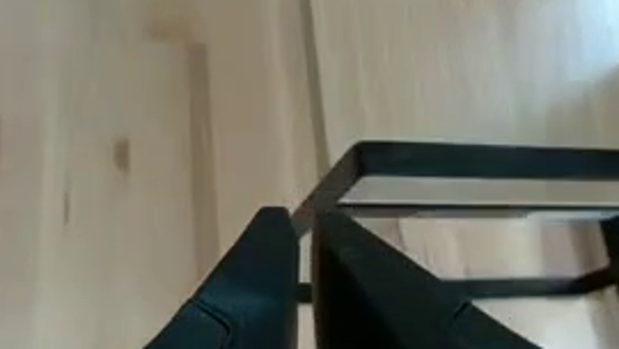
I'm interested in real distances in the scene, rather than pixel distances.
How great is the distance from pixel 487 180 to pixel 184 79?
22.2 centimetres

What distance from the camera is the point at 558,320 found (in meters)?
0.421

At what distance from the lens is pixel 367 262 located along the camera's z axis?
0.087 metres

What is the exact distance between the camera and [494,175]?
0.226m

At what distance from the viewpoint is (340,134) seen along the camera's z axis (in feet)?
0.828

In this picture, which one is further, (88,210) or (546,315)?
(546,315)

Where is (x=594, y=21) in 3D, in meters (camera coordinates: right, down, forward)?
(0.114, -0.062, 0.305)

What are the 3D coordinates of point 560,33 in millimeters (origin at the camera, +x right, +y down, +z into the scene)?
(98, -56, 298)

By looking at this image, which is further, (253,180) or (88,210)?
(253,180)

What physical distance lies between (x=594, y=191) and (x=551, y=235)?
19.6 cm

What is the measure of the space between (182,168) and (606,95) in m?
0.204

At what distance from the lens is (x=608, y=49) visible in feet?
0.990

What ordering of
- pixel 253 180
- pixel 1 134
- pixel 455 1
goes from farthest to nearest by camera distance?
1. pixel 253 180
2. pixel 1 134
3. pixel 455 1

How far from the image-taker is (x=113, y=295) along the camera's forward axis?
354 millimetres

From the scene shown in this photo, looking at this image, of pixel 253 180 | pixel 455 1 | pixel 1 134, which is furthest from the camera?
pixel 253 180

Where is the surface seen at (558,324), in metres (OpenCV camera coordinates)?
(0.133, 0.080, 0.421)

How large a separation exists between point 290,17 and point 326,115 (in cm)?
20.0

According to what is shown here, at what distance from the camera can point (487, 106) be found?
0.275m

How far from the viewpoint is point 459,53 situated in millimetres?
280

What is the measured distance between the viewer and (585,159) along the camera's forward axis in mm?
237

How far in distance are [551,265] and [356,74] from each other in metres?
0.223

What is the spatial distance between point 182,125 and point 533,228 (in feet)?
0.678

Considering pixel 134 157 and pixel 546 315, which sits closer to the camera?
pixel 134 157
